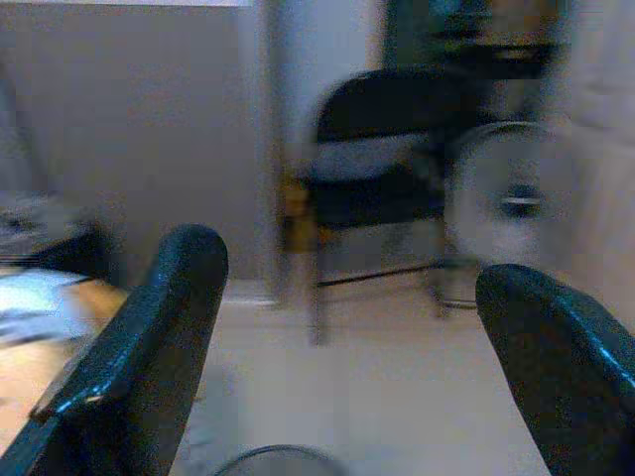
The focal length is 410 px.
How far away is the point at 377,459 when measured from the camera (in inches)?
32.69

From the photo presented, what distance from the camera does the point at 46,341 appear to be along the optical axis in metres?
0.315

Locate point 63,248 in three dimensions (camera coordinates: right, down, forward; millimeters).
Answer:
(-601, 23, 942)

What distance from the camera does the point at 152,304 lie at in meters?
0.070

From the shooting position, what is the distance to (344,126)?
34.78 inches

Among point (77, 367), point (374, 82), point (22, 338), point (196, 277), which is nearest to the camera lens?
point (77, 367)

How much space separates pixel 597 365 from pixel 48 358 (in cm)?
35.5

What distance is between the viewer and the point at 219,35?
0.881 m

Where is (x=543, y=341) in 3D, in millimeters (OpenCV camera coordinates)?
(43, 20, 79)

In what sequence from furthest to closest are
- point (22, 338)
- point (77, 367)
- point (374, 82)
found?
point (374, 82), point (22, 338), point (77, 367)

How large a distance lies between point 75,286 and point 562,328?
44.3 centimetres

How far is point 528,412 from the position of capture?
0.086m

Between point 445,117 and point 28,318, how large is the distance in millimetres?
882

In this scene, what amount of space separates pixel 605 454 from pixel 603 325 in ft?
0.067

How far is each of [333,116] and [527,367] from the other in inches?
32.46

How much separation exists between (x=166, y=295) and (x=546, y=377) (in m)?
0.073

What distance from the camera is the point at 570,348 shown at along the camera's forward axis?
0.071 m

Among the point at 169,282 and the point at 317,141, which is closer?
the point at 169,282

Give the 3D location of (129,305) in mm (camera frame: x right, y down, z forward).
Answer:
(-33, 12, 70)

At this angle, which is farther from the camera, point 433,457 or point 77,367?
point 433,457

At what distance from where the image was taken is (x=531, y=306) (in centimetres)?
8.3

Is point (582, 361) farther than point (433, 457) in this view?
No

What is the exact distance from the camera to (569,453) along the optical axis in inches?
2.86
